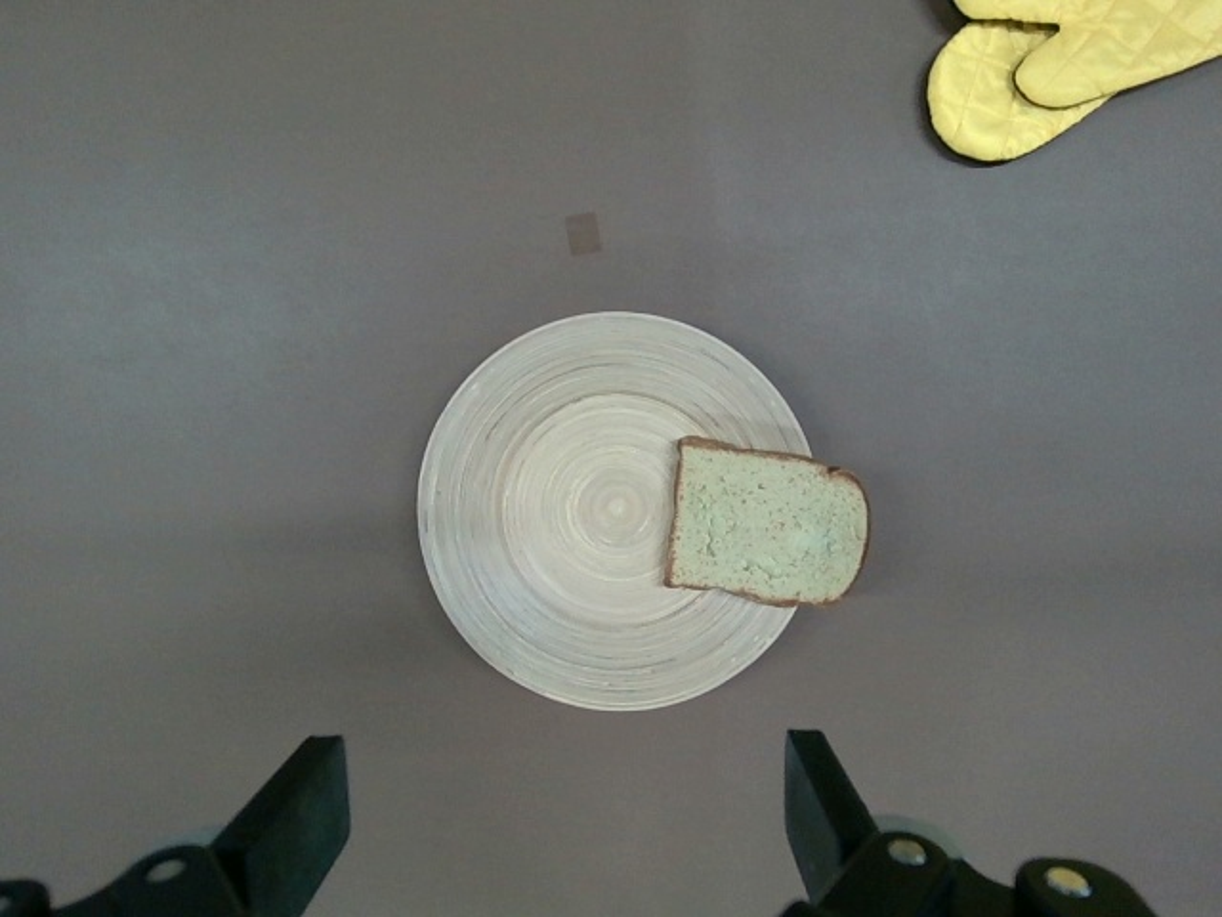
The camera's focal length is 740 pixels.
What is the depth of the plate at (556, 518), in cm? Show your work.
Physical size: about 30.9 cm
Edge pixels: (590, 709), (627, 312)
Size in the image = sqrt((627 - 590)^2 + (709 - 312)^2) = 399 px
Distance = focal length * physical size / size in the image = 740 * 30.9 / 399 = 57.3 cm
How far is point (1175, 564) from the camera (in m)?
0.575
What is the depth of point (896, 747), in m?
0.605
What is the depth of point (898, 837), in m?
0.108
